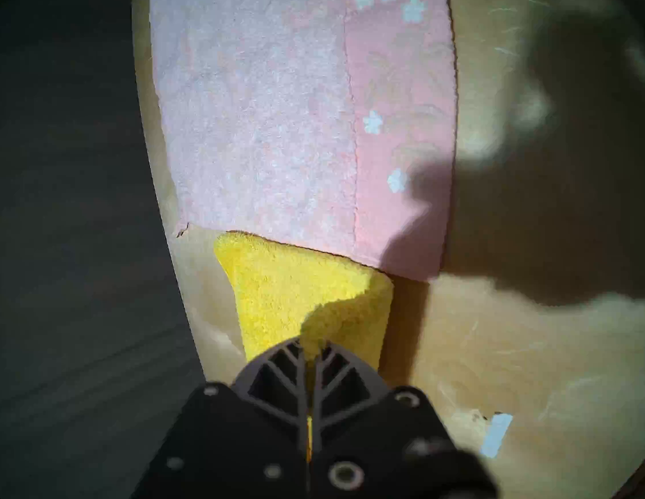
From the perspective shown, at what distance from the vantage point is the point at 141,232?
34.63 inches

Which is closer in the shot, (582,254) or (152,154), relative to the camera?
(582,254)

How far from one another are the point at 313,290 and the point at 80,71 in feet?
3.209

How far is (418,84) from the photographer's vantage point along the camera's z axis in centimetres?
12.9

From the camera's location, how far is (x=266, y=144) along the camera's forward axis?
0.211 meters

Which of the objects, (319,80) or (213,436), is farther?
(319,80)

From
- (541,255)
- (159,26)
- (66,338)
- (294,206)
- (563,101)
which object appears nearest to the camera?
(563,101)

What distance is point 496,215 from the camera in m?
0.126

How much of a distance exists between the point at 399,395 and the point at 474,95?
0.414ft

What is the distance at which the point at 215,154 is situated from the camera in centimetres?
26.2

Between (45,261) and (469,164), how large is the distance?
1038 mm

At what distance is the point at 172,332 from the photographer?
101.6 cm

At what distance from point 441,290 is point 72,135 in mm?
1000

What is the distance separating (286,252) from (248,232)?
0.068 m

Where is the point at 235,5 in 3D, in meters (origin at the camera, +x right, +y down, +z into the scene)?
(-0.065, -0.189, 0.187)

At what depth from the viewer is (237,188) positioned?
0.834ft

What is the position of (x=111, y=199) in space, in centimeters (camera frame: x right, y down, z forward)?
(-66.3, -16.2, 79.0)

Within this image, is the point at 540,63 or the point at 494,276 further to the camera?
the point at 494,276

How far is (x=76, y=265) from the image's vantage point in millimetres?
740

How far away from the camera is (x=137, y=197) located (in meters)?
0.853

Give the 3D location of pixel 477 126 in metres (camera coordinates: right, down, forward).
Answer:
(0.070, -0.056, 0.120)

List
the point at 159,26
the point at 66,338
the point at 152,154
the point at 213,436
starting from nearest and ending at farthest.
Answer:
the point at 213,436, the point at 159,26, the point at 152,154, the point at 66,338

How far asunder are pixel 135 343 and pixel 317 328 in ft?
3.542
